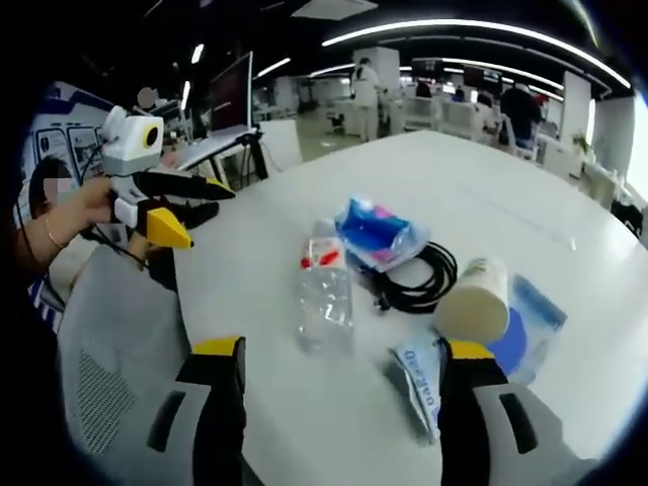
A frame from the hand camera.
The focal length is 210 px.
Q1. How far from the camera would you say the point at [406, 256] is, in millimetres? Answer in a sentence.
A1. From where the picture was taken, the point at [406, 256] is about 252 millimetres away.

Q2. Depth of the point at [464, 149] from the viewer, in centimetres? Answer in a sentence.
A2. From where the picture was taken, the point at [464, 149] is about 66.5 centimetres away.

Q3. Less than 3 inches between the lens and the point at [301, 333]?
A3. no

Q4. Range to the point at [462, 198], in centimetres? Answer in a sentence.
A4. The camera sees the point at [462, 198] at a depth of 38.8 centimetres.

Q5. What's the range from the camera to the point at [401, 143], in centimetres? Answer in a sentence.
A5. The estimated depth of the point at [401, 143] from the camera is 72.4 centimetres.

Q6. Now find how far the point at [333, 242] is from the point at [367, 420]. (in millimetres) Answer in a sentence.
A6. The 3D distance between the point at [367, 420] and the point at [333, 242] comes to 189 millimetres.

